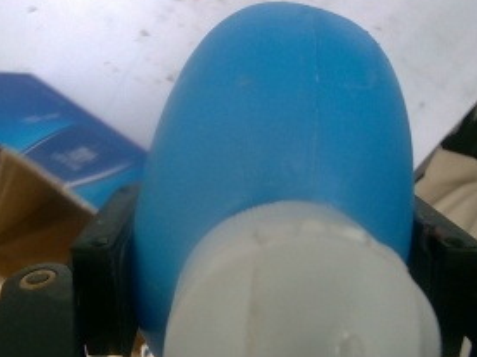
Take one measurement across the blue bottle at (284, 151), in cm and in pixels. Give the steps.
True span ≈ 6.9 cm
Endpoints: (136, 211), (403, 103)
Apparent span = √((403 - 136)² + (211 - 103)²) = 288 px
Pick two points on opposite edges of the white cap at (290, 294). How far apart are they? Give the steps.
True span ≈ 3.9 cm
Endpoints: (174, 295), (421, 293)
Apparent span = √((421 - 174)² + (295 - 293)²) = 247 px
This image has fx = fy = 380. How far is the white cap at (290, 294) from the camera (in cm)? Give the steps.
Depth = focal length × true span / apparent span = 380 × 3.9 / 247 = 6.0 cm
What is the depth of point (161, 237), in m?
0.08
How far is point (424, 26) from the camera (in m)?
0.35
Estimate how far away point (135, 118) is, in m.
0.40
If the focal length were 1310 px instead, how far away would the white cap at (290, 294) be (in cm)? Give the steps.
Depth = focal length × true span / apparent span = 1310 × 3.9 / 247 = 20.7 cm
